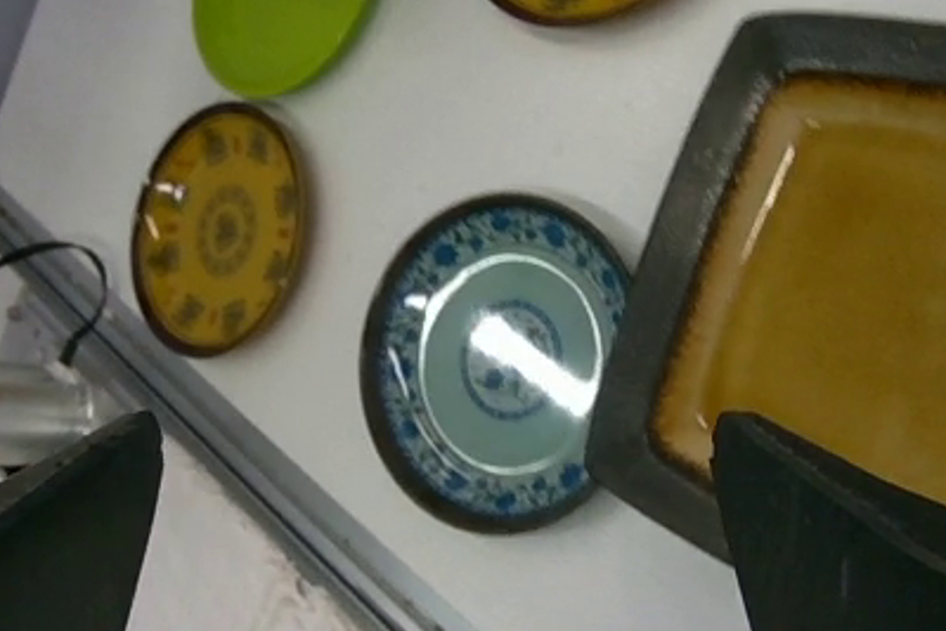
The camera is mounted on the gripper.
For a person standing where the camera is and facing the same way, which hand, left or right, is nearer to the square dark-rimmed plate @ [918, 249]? right
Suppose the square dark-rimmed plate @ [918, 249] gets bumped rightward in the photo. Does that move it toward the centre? no
